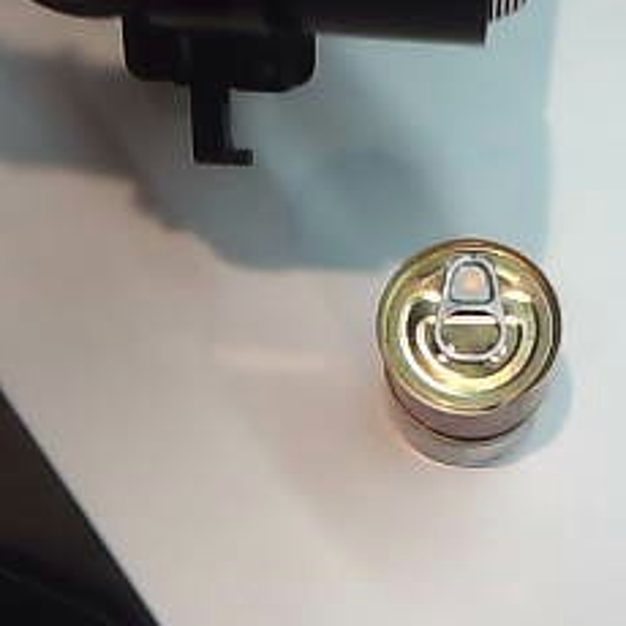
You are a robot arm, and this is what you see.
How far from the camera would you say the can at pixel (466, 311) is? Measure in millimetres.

Approximately 360 mm.

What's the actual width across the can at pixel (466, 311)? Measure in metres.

I'd put it at 0.051 m.

